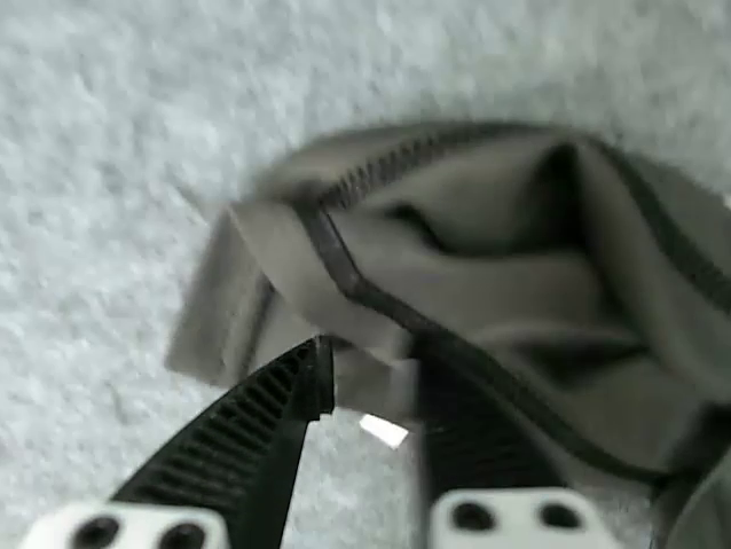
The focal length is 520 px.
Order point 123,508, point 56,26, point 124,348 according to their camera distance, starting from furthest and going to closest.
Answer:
point 124,348 > point 56,26 > point 123,508

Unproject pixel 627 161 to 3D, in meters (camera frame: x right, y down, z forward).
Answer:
(0.059, -0.026, 0.120)

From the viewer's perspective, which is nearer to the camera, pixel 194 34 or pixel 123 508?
pixel 123 508

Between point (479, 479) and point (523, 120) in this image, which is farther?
point (523, 120)

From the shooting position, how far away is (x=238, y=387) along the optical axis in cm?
10.7

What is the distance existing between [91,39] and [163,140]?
0.03 metres

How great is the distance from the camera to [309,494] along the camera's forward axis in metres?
0.18

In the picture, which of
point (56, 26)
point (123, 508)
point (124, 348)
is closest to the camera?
point (123, 508)

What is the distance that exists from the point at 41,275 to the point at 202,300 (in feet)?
0.15

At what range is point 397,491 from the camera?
17.7 cm

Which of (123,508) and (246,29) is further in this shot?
(246,29)

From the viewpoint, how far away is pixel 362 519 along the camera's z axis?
184mm

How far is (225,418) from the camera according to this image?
0.10 metres

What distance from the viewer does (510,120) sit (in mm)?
121

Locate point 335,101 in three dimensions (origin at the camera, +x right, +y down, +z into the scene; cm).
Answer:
(-0.7, -4.0, 11.9)

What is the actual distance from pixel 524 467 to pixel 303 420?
4.7 centimetres

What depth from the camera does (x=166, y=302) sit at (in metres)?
0.15

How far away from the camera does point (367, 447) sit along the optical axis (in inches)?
6.62

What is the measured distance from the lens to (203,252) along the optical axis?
13.9 centimetres

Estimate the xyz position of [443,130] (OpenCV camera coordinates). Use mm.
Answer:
(18, -33, 119)

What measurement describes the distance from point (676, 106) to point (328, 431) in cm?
12.9

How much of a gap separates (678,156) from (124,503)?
0.13m
